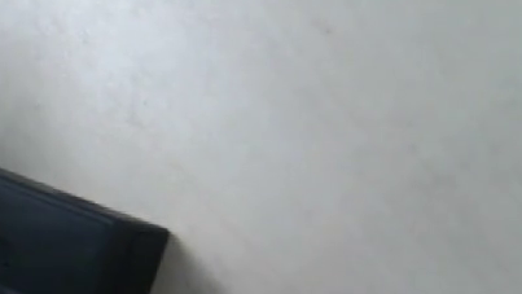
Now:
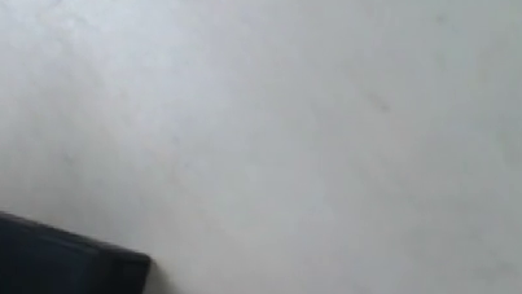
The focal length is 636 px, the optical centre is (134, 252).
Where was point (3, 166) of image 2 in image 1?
out of view
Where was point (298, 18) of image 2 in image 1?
out of view
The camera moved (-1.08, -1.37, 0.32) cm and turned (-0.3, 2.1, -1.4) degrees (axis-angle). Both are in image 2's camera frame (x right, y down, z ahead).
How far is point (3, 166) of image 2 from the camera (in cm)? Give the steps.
Same point in image 1: out of view, so can't triangulate
Depth ≈ 14.7 cm
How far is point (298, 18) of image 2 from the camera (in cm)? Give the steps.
Same point in image 1: out of view, so can't triangulate
Depth ≈ 12.3 cm
